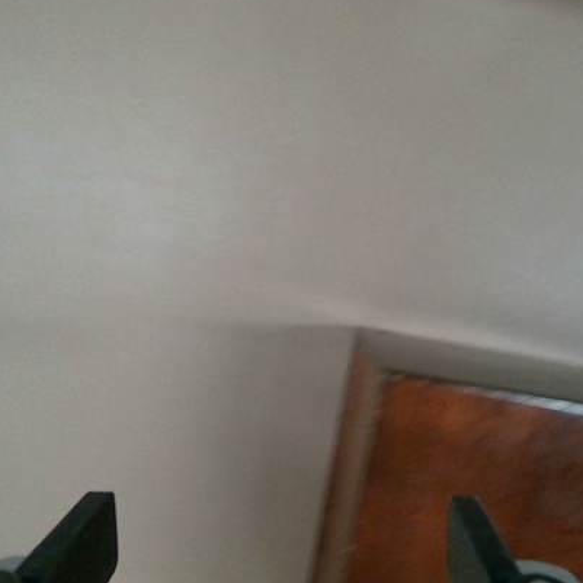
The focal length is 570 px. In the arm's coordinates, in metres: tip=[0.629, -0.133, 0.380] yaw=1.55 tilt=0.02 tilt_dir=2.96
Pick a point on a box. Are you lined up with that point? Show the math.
Box: at (559, 525)
Going straight down, the gripper lands at: (305, 349)
Error right in the image: about 0.160 m
Error up in the image: about -0.085 m
Image right, in the arm's axes = (cos(yaw), sin(yaw)) = (cos(1.55), sin(1.55)) = (0.021, 1.000)
Image up, in the arm's axes = (-sin(yaw), cos(yaw)) = (-1.000, 0.021)
Move = error right * image right + error up * image up = 0.160 * (0.021, 1.000) + (-0.085) * (-1.000, 0.021) = (0.088, 0.158) m
New position = tip + move = (0.629, -0.133) + (0.088, 0.158) = (0.717, 0.025) m
Length of the move = sqrt(0.088^2 + 0.158^2) = 0.181 m
Lined up (within 0.02 m)? 0.181 >= 0.02, so no
